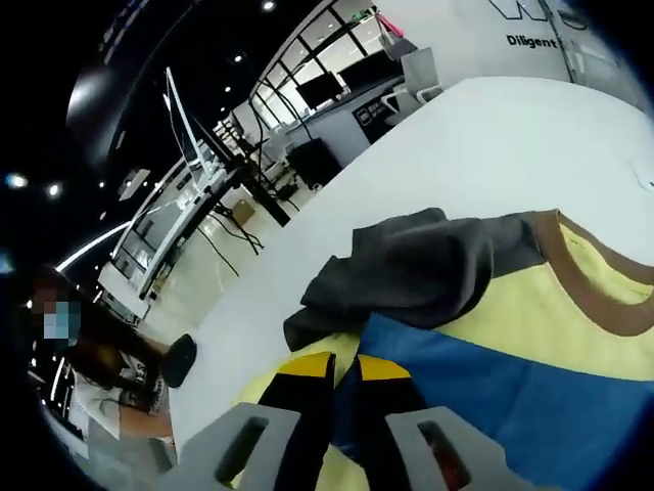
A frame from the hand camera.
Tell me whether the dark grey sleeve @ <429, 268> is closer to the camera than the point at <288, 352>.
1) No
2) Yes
2) Yes

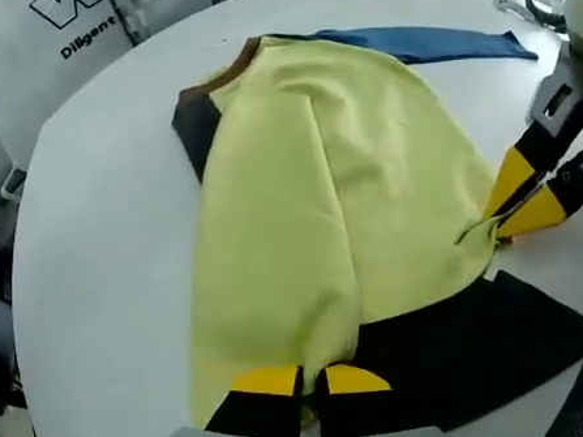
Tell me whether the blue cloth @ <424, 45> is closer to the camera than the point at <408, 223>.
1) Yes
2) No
2) No

